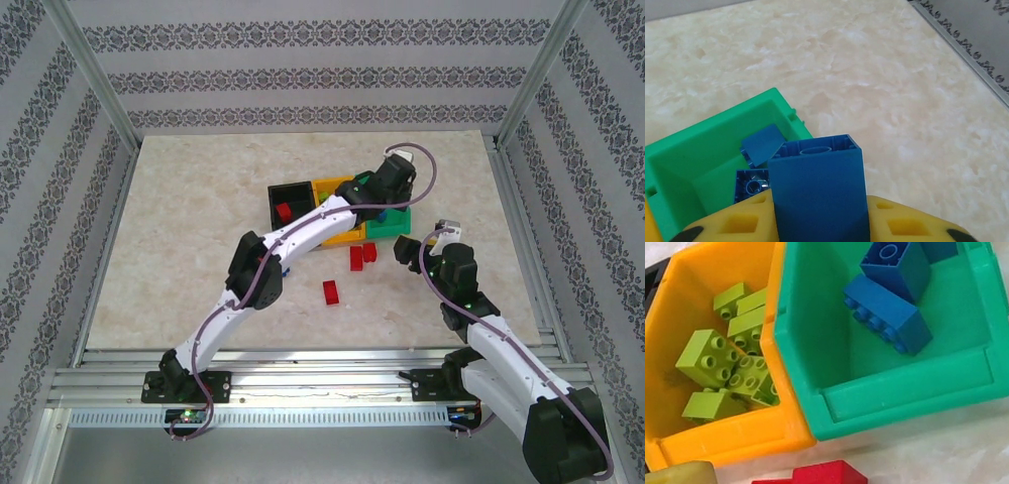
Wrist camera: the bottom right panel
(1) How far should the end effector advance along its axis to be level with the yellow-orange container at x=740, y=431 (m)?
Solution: 0.133 meters
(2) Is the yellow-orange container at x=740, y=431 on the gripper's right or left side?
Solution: Left
